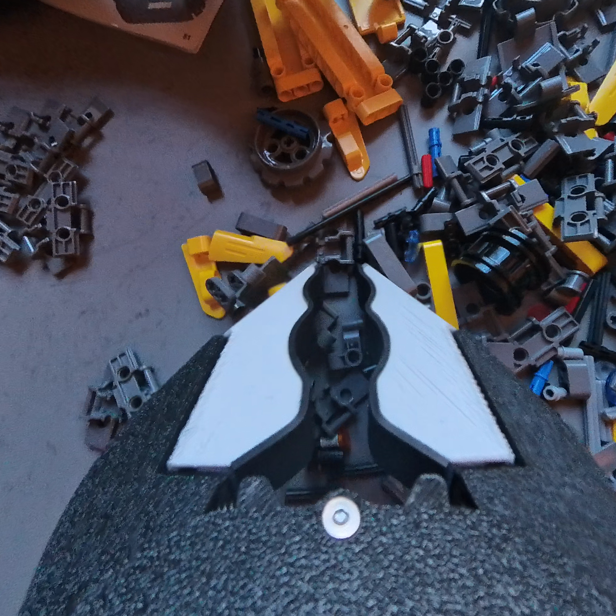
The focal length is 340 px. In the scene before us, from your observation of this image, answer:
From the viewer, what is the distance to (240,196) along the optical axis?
168 mm

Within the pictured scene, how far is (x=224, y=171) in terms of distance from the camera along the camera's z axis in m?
0.172

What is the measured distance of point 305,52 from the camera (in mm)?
163

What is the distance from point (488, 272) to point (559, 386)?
0.060 m

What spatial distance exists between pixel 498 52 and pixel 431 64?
3.1 cm

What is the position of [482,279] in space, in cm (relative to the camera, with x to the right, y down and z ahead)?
(7.0, -1.1, 12.6)

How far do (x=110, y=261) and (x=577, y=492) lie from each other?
19.6 cm

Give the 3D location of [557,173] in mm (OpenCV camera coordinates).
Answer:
(110, -59, 136)

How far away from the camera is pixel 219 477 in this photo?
2.50 inches

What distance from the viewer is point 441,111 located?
0.503ft

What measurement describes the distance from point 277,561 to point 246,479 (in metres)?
0.016

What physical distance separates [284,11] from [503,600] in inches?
8.65

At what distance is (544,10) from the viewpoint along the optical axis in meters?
0.136

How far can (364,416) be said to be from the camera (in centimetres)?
14.3

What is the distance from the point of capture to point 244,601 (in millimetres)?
45

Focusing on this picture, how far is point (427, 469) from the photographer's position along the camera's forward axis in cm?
6.4

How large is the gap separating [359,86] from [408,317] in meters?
0.116

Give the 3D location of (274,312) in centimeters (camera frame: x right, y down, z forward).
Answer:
(-1.0, 0.1, 10.7)
